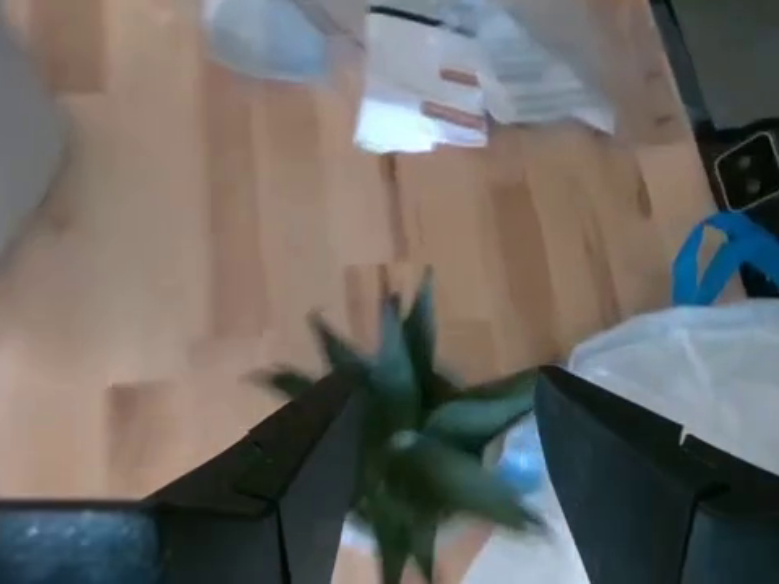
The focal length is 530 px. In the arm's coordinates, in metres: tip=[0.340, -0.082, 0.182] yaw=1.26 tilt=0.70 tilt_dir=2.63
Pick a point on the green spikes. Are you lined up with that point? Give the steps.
Green spikes: pixel (409, 414)
Going straight down, the gripper lands at: (385, 429)
Offset right in the picture ≈ 0.010 m
Offset up in the picture ≈ 0.006 m
Picture right, in the arm's axes = (cos(yaw), sin(yaw)) = (cos(1.26), sin(1.26)) = (0.306, 0.952)
Picture up, in the arm's axes = (-sin(yaw), cos(yaw)) = (-0.952, 0.306)
Move = offset right × picture right + offset up × picture up = 0.010 × (0.306, 0.952) + 0.006 × (-0.952, 0.306) = (-0.003, 0.011) m
New position = tip + move = (0.340, -0.082) + (-0.003, 0.011) = (0.337, -0.071) m
Length of the move = √((-0.003)² + 0.011²) = 0.011 m
Lined up (within 0.02 m)? 0.011 < 0.02, so yes
